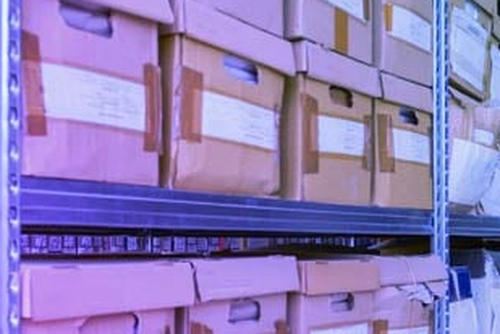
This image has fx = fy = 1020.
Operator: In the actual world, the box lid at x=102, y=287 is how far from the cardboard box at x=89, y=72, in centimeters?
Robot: 26.9 cm
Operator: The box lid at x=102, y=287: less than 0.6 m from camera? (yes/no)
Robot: no
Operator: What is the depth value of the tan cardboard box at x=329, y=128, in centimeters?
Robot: 176.2 cm
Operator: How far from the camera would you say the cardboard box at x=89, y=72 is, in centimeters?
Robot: 127.6 cm
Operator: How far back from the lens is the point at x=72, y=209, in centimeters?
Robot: 124.3 cm
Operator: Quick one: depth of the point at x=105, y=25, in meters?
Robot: 1.321 m
